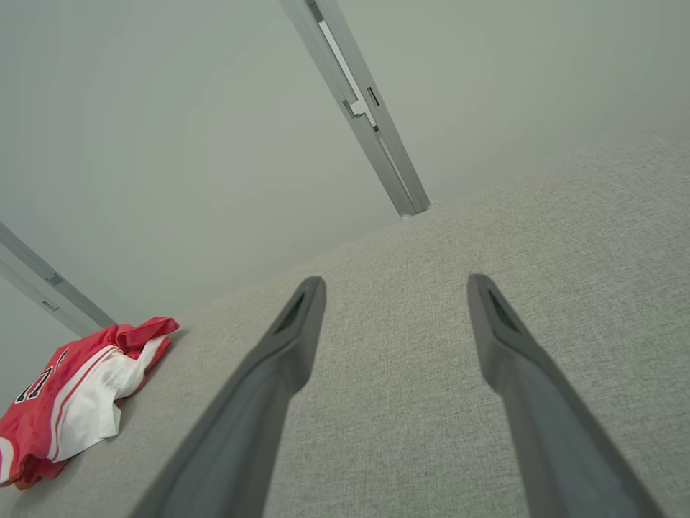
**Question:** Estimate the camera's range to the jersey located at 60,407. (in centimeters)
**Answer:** 43.8 cm.

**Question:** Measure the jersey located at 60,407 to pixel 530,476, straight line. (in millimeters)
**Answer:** 541 mm.

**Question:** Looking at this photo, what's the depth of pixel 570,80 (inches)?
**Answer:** 22.1 in.

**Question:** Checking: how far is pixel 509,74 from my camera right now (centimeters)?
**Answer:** 58.0 cm.

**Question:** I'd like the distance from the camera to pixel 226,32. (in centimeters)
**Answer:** 63.8 cm.

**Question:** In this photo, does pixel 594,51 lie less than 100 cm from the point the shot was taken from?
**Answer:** Yes.

